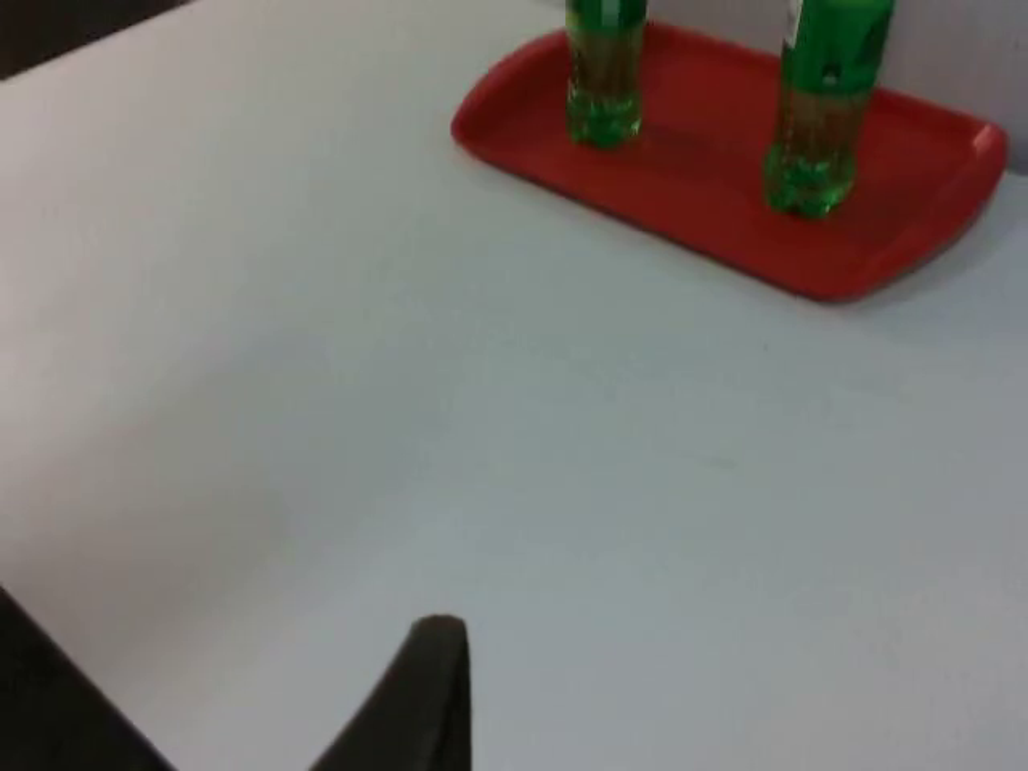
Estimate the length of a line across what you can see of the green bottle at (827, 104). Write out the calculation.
Actual size: about 5.2 cm
Endpoints: (779, 98), (864, 110)
Size in pixels = sqrt((864 - 779)^2 + (110 - 98)^2) = 86 px
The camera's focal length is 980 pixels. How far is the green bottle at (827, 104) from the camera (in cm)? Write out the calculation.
Distance from the camera = focal length * actual size / size in pixels = 980 * 5.2 / 86 = 59.3 cm
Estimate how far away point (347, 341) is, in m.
0.613
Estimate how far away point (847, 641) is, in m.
0.450
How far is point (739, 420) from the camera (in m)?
0.549
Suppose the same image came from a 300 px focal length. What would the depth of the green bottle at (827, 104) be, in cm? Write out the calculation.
Distance from the camera = focal length * actual size / size in pixels = 300 * 5.2 / 86 = 18.1 cm
